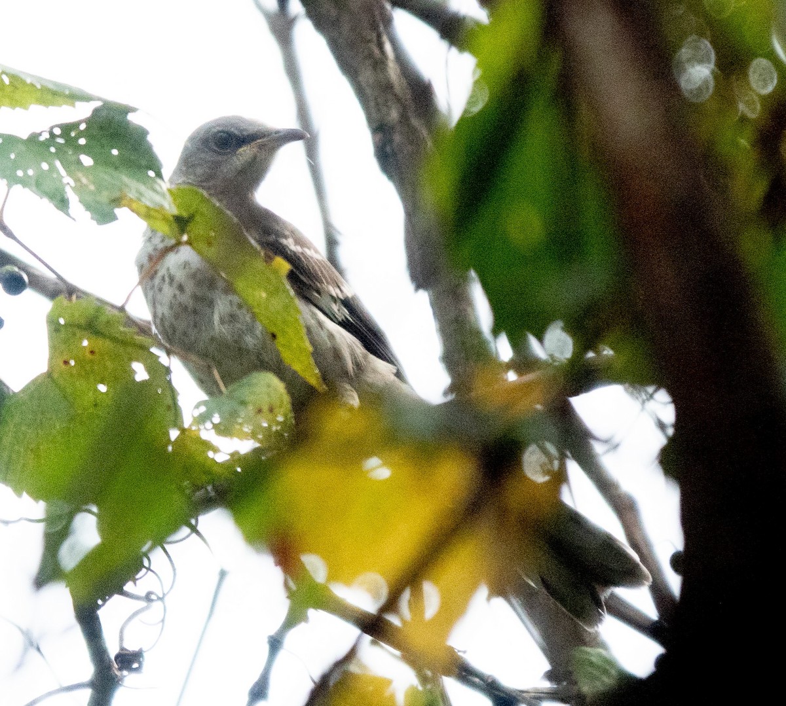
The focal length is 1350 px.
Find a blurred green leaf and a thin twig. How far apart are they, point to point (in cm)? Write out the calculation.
Blurred green leaf: pixel (249, 411), depth ≈ 41.9 cm
Thin twig: pixel (619, 507), depth ≈ 51.5 cm
Gap in the image plane ≈ 13.7 cm
Depth gap = 51.5 - 41.9 = 9.6 cm
Distance = √(gap in the image plane² + depth gap²) = √(13.7² + 9.6²) = 16.7 cm
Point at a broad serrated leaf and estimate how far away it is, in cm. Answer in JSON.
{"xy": [240, 269], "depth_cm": 42.2}
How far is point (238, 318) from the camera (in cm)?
68.6
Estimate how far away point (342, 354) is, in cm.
73.1
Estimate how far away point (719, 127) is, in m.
0.33
